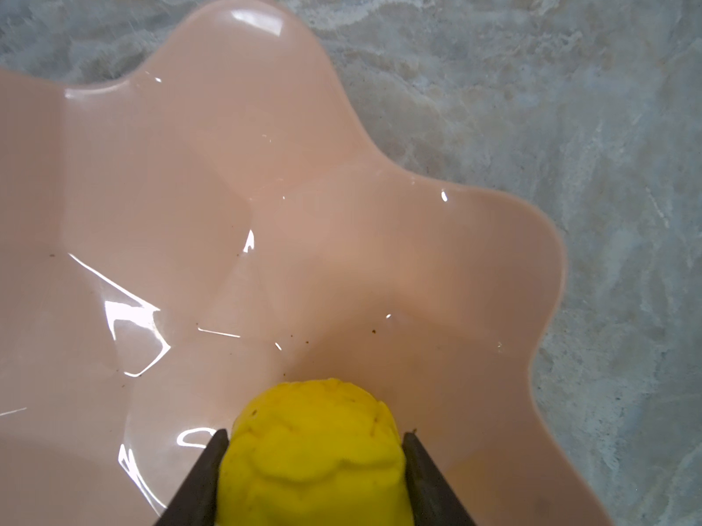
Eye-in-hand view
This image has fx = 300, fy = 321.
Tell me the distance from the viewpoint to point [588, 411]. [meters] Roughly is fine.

Point [588, 411] sits about 0.17 m away.

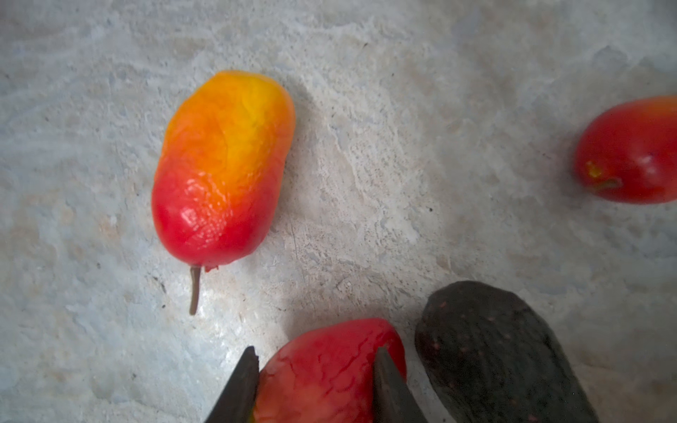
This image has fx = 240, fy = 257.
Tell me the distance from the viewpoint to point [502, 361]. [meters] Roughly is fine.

Point [502, 361] sits about 0.08 m away.

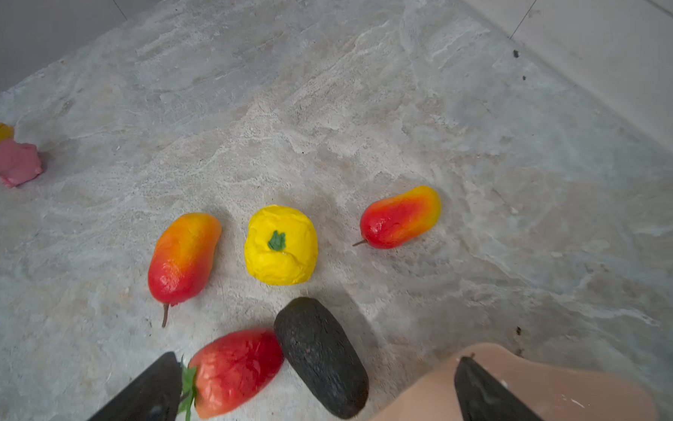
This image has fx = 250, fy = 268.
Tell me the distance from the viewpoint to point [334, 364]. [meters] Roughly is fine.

Point [334, 364] sits about 0.18 m away.

